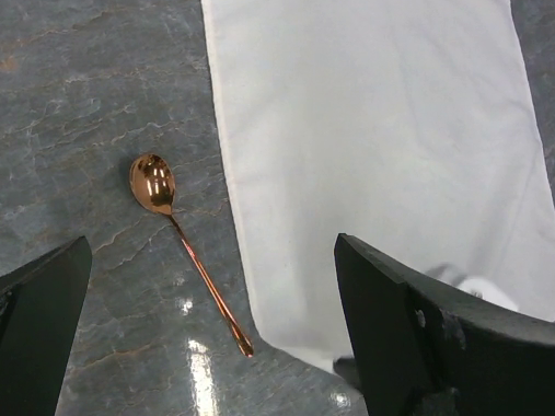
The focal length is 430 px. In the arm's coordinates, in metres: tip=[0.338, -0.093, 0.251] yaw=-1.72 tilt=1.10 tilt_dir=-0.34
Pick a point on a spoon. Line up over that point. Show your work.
Spoon: at (152, 185)
Where the gripper would land: (118, 263)
Offset right in the picture: about 0.023 m
Offset up in the picture: about 0.064 m
Picture right, in the arm's axes = (cos(yaw), sin(yaw)) = (cos(-1.72), sin(-1.72)) = (-0.149, -0.989)
Picture up, in the arm's axes = (-sin(yaw), cos(yaw)) = (0.989, -0.149)
Move = offset right * picture right + offset up * picture up = 0.023 * (-0.149, -0.989) + 0.064 * (0.989, -0.149) = (0.060, -0.032) m
New position = tip + move = (0.338, -0.093) + (0.060, -0.032) = (0.398, -0.125) m
Length of the move = sqrt(0.060^2 + (-0.032)^2) = 0.068 m
Already lined up (within 0.02 m)? 0.068 >= 0.02, so no
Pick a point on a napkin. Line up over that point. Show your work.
Napkin: at (371, 95)
Where the gripper would land: (118, 263)
Offset right in the picture: about 0.282 m
Offset up in the picture: about 0.193 m
Picture right, in the arm's axes = (cos(yaw), sin(yaw)) = (cos(-1.72), sin(-1.72)) = (-0.149, -0.989)
Picture up, in the arm's axes = (-sin(yaw), cos(yaw)) = (0.989, -0.149)
Move = offset right * picture right + offset up * picture up = 0.282 * (-0.149, -0.989) + 0.193 * (0.989, -0.149) = (0.149, -0.308) m
New position = tip + move = (0.338, -0.093) + (0.149, -0.308) = (0.487, -0.401) m
Length of the move = sqrt(0.149^2 + (-0.308)^2) = 0.342 m
Already lined up (within 0.02 m)? 0.342 >= 0.02, so no
